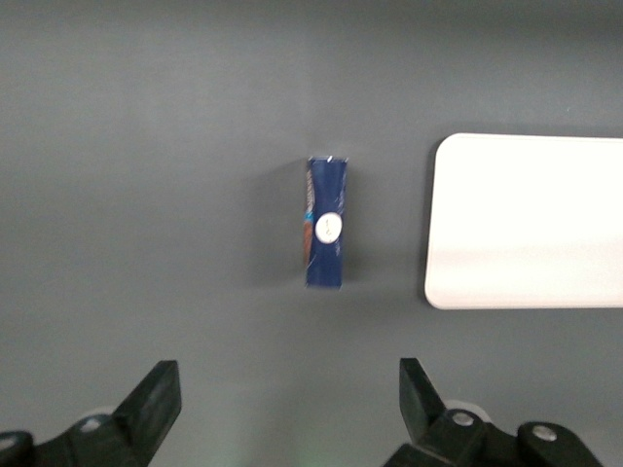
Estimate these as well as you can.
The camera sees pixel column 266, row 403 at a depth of 61.3 centimeters.
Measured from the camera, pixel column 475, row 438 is 9.6 centimeters away.
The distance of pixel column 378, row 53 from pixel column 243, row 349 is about 47.1 centimeters.
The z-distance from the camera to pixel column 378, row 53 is 49.8 centimeters.
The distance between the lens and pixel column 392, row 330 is 59.2 centimeters.
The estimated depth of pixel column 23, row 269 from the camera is 54.6 centimeters.
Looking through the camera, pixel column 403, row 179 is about 53.8 centimeters away.
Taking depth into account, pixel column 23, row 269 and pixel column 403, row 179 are 56.5 centimeters apart.
